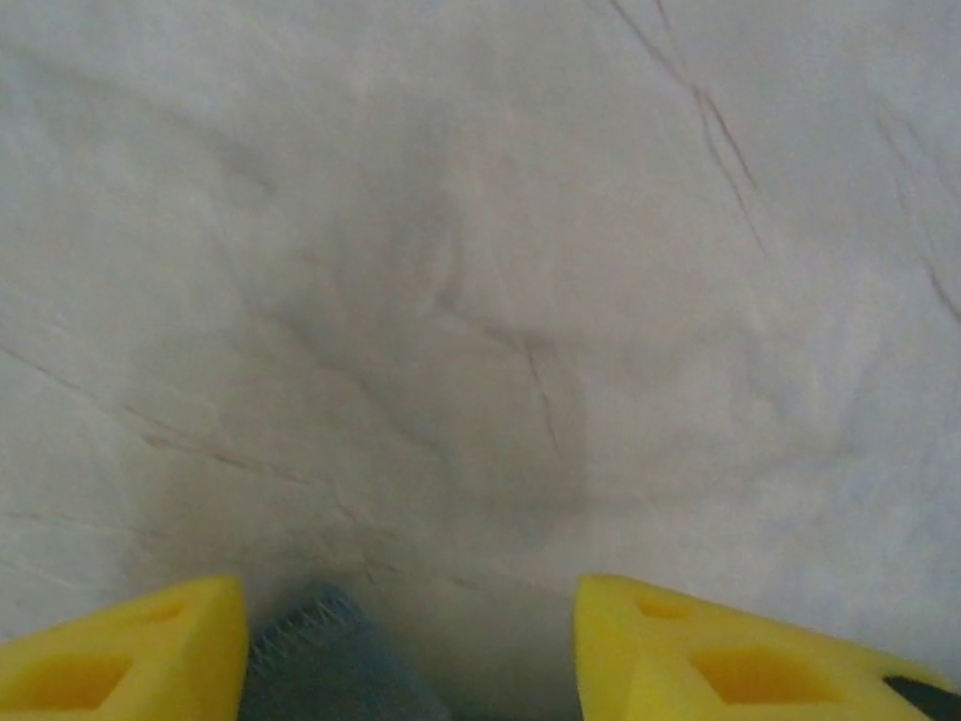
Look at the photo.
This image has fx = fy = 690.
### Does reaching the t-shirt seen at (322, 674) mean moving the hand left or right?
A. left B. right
A

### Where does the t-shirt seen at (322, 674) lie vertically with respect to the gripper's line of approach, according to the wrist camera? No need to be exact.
Down 16 millimeters.

